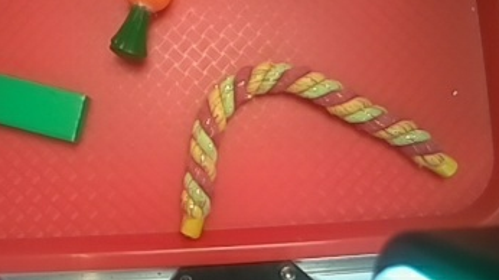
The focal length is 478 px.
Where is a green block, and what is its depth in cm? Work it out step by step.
Position in the image: (33, 107)
Opposite edges: (27, 131), (39, 83)
Span in the image = √((39 - 27)² + (131 - 83)²) = 49 px
Actual span ≈ 3.0 cm
Depth = focal length · actual span / span in the image = 478 · 3.0 / 49 = 29.3 cm
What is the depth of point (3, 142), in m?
0.294
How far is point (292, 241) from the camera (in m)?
0.276
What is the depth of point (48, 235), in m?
0.290
